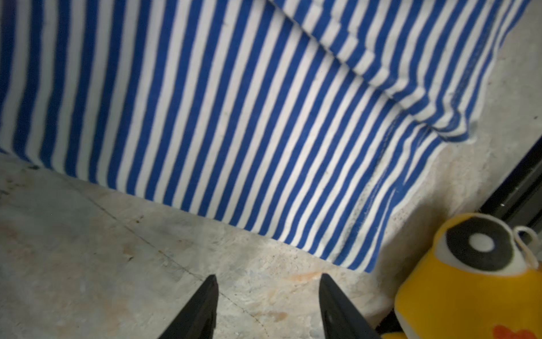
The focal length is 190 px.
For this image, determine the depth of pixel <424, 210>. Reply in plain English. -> Looks like 143 millimeters.
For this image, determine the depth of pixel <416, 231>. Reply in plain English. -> Looks like 149 millimeters.
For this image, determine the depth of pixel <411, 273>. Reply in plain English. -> Looks like 152 millimeters.
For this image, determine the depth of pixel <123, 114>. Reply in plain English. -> Looks like 97 millimeters.
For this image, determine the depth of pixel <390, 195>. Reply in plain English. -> Looks like 129 millimeters.
